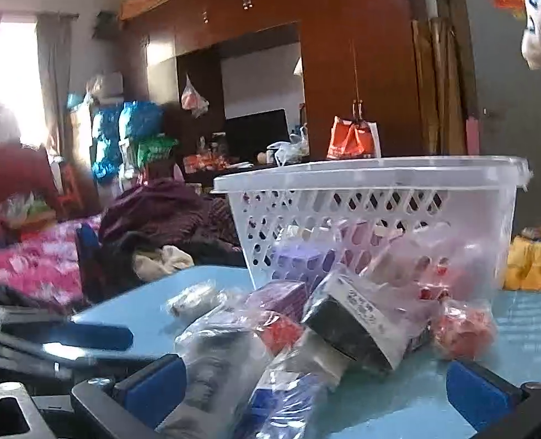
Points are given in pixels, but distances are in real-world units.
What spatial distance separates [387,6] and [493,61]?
2.556 feet

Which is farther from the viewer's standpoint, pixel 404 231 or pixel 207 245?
pixel 207 245

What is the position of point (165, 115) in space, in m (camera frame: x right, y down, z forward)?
(-0.941, -0.929, 3.515)

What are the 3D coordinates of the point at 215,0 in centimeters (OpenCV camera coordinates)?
(-47.9, -178.0, 298.2)

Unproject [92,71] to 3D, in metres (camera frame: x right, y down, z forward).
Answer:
(-1.842, -1.538, 3.766)

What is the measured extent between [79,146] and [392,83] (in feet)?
9.400

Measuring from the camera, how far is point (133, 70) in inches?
143.93

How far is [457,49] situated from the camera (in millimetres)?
2498

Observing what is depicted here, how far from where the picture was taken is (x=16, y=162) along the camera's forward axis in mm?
2799

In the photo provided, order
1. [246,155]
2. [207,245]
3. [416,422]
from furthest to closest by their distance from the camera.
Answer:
[246,155]
[207,245]
[416,422]

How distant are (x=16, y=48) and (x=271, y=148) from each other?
2654mm

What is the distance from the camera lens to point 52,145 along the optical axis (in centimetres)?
348.8

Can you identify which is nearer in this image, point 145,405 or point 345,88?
point 145,405

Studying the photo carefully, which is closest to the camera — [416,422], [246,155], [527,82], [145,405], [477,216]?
[145,405]

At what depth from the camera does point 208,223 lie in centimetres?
166.5

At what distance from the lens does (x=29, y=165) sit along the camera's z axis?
115.00 inches

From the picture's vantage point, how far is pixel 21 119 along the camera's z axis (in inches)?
125.31

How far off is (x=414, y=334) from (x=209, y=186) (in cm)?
308.4

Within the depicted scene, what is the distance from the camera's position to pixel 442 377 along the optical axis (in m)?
0.235

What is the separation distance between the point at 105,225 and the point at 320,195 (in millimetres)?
1454

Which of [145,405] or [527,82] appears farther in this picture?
[527,82]

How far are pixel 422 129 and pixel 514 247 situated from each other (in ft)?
4.798

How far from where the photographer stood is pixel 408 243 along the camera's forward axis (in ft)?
0.967
